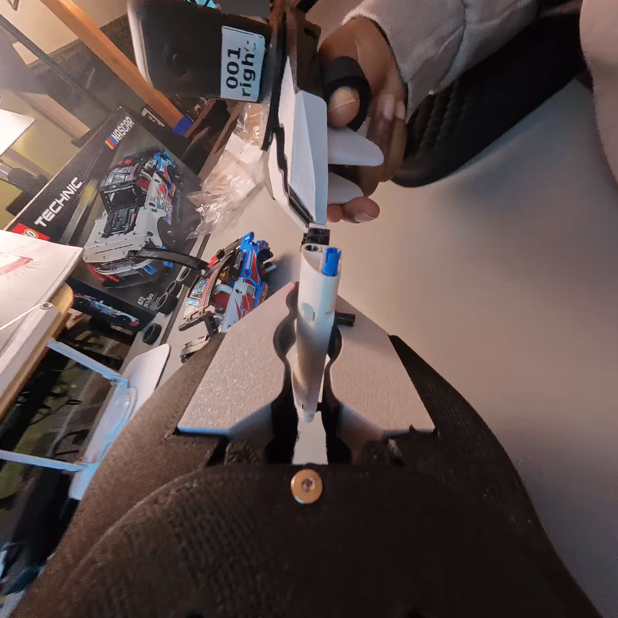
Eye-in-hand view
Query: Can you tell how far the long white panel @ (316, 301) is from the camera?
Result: 9.8 cm or so.
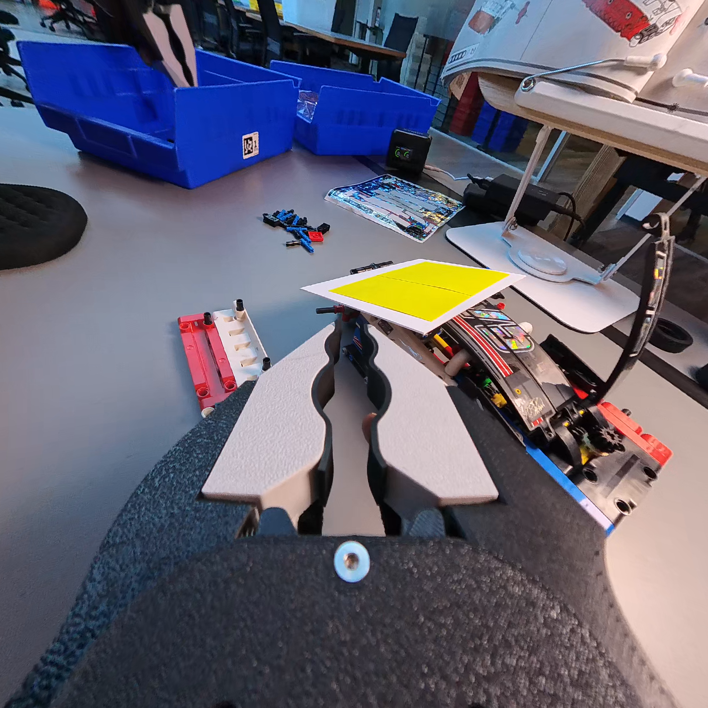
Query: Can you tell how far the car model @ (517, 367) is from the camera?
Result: 16.1 cm or so.
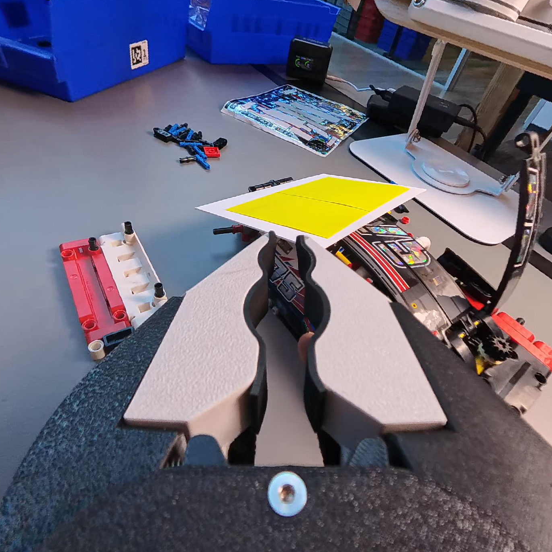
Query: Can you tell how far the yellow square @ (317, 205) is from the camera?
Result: 20.5 cm or so.
